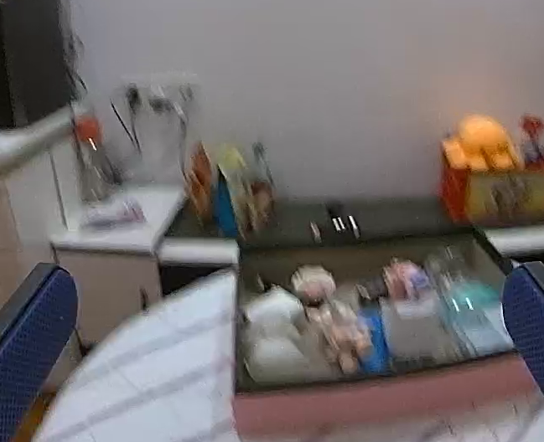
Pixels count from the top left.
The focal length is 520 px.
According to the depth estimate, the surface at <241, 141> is 1.54 m from the camera.
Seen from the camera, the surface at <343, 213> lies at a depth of 1.46 m.
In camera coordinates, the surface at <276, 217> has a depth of 1.48 m.
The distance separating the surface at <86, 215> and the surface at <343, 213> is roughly 0.74 m.
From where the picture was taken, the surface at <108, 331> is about 1.43 m away.
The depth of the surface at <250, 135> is 1.53 m.
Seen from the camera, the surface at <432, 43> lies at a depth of 1.37 m.
